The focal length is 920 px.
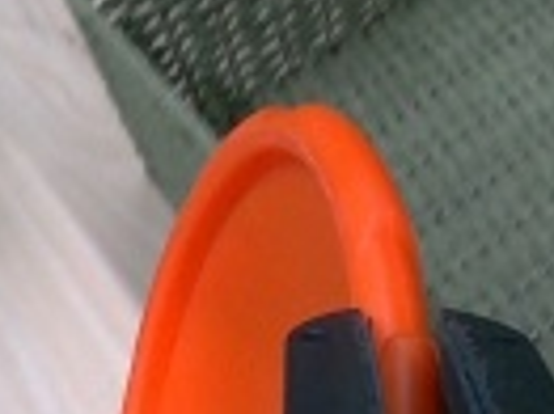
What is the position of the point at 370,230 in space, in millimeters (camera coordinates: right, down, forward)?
(12, 3, 120)

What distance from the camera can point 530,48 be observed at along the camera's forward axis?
46.1 cm

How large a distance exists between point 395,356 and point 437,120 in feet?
1.181

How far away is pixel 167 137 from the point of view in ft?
1.205

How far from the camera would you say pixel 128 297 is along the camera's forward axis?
16.88 inches

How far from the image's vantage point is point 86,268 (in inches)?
17.44

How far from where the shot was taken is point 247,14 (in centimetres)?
43.3

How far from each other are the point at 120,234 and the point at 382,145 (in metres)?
0.134

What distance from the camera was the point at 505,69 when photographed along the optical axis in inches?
17.98

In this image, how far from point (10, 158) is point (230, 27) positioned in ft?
0.475

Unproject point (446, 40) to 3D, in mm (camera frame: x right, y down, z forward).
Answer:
(86, -83, 474)

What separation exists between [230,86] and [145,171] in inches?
2.38

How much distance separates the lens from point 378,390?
0.282ft

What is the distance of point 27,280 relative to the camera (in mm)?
446

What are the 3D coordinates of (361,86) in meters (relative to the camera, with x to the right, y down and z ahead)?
(0.042, -0.059, 0.467)

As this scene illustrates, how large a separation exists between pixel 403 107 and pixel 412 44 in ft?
0.131

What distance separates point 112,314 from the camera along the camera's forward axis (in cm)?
42.6
